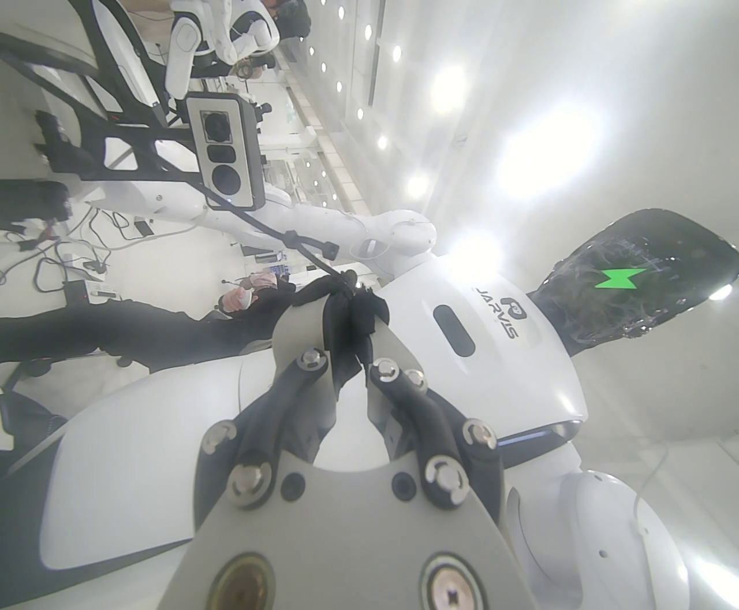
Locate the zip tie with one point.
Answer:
(288, 236)

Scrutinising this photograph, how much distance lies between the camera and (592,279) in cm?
38.5

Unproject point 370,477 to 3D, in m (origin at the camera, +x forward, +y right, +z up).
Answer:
(0.061, 0.004, -0.041)

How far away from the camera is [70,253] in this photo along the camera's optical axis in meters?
1.257

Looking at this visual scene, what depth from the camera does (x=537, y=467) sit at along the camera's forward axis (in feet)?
1.017

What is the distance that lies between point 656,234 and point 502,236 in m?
3.576

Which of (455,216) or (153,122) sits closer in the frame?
(153,122)

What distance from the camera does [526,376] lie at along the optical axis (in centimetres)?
27.9

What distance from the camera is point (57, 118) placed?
15.3cm

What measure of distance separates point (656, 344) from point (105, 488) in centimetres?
391.5

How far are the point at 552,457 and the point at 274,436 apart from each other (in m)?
0.380

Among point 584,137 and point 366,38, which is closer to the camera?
point 584,137

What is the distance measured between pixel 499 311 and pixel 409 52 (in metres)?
5.336

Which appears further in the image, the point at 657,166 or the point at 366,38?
the point at 366,38

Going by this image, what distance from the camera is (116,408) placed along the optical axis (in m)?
0.304

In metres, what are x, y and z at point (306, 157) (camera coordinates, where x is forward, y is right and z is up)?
(6.283, -1.202, 3.550)

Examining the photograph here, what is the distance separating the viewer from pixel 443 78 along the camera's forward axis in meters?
3.590

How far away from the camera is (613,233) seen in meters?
0.391
